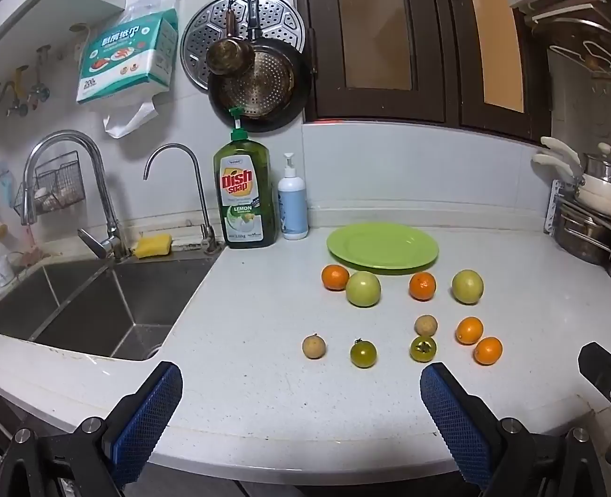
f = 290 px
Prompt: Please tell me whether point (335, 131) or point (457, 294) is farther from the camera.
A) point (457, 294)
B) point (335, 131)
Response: B

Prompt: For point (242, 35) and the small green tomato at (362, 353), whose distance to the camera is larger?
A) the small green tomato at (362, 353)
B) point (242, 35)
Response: B

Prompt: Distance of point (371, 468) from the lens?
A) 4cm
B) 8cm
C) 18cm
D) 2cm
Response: C

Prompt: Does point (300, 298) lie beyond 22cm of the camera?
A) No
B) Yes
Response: B

